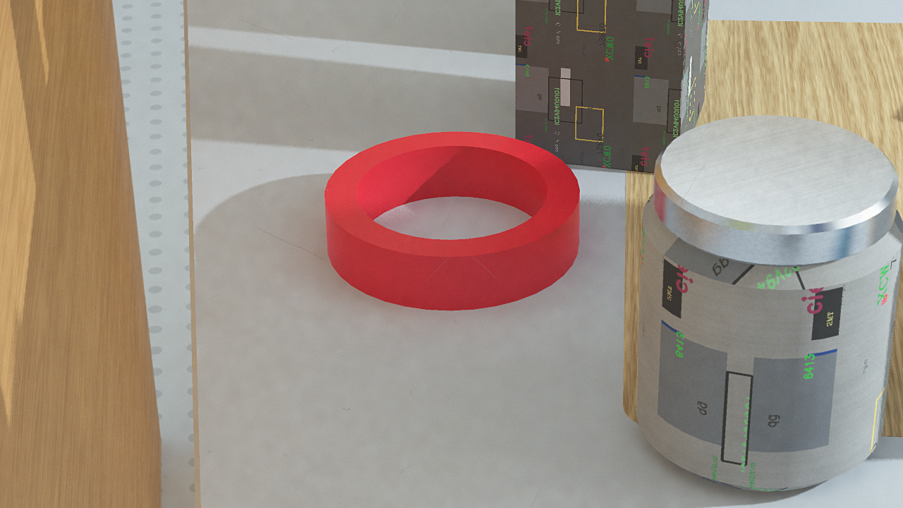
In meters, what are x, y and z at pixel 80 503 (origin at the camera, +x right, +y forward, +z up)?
(-0.187, 1.044, -0.126)

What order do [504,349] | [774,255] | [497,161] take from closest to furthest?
[774,255] → [504,349] → [497,161]

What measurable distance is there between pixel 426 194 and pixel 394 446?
0.174 meters

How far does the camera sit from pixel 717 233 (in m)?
0.644

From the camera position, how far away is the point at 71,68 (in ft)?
3.919

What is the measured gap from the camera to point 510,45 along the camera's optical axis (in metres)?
0.991

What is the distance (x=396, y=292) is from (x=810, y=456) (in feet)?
0.613

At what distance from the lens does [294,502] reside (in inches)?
27.18

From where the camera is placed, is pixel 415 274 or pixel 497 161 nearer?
pixel 415 274

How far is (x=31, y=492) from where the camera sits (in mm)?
836

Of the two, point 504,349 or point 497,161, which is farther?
point 497,161

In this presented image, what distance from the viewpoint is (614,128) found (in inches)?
34.37

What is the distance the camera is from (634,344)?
768 millimetres

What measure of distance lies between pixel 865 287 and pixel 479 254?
175 millimetres

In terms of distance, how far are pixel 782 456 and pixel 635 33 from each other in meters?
0.235

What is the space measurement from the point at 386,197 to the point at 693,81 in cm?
14.4

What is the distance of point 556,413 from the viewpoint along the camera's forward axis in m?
0.732

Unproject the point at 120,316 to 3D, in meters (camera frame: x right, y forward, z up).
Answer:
(-0.232, 1.451, -0.044)

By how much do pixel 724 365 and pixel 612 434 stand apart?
7.1cm

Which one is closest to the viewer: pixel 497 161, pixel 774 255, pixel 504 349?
pixel 774 255

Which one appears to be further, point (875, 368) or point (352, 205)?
point (352, 205)

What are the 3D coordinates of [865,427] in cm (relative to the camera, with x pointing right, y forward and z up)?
(13.7, 68.6, -5.7)

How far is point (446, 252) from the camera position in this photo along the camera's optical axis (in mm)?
781
